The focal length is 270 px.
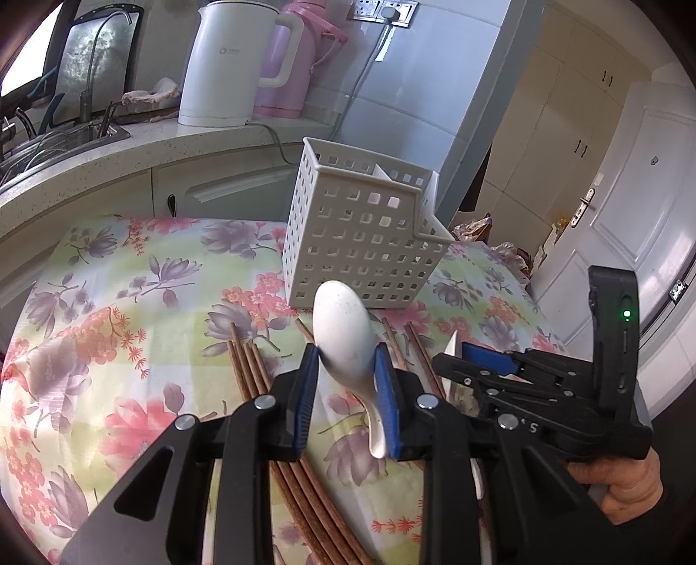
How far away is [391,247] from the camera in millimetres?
232

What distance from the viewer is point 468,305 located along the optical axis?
1.198ft

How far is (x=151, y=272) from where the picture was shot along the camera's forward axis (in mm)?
233

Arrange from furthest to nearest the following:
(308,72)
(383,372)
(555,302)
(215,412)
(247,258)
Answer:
(555,302) → (308,72) → (247,258) → (215,412) → (383,372)

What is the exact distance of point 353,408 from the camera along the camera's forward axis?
0.21 m

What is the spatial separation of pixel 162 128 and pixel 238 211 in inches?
10.44

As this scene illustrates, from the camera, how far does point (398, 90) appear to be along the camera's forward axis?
18.93 inches

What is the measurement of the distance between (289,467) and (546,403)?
6.57 inches

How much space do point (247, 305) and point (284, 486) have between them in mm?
169

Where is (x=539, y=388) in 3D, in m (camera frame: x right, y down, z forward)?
(0.117, 0.062, 0.123)

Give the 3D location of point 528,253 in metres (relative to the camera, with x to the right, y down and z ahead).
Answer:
(1.603, -0.288, 1.968)

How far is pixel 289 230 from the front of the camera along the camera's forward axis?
0.851ft

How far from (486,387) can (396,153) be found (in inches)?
22.00

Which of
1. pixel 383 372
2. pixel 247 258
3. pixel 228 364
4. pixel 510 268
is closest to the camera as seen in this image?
pixel 383 372

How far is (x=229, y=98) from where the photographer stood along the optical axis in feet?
1.13

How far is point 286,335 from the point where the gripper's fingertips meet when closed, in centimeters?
12.2

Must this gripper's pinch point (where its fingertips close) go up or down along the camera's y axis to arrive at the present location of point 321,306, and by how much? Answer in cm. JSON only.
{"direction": "up", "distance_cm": 2.5}

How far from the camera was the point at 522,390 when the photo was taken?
0.13 meters

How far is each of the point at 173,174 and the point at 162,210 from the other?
0.07 m

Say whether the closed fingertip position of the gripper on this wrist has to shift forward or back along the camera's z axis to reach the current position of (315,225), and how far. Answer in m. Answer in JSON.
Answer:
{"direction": "forward", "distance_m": 0.066}

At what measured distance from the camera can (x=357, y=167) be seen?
24.6 cm

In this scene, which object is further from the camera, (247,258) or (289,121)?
(289,121)

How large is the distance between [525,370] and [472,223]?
180.1 cm

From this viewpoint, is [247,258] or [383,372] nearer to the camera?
[383,372]

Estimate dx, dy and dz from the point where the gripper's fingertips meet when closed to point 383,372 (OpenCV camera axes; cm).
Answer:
(1.5, 0.0, -2.8)

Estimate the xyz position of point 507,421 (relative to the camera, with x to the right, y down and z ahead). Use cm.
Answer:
(5.0, 4.2, 6.4)

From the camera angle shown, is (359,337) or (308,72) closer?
(359,337)
